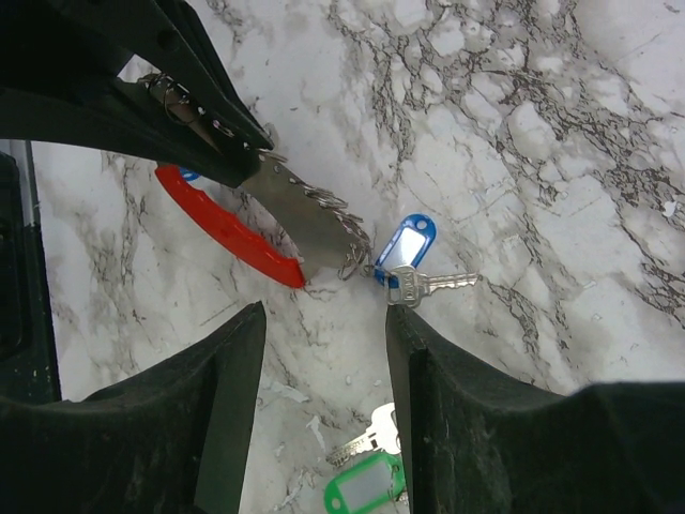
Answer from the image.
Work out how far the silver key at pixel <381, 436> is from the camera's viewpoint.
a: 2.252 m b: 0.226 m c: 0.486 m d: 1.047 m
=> b
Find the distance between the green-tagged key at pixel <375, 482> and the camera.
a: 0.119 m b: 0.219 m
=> b
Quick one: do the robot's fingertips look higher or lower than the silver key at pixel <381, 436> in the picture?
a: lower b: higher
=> b
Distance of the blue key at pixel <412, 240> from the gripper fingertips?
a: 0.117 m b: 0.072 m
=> a
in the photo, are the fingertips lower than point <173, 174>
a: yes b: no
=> a
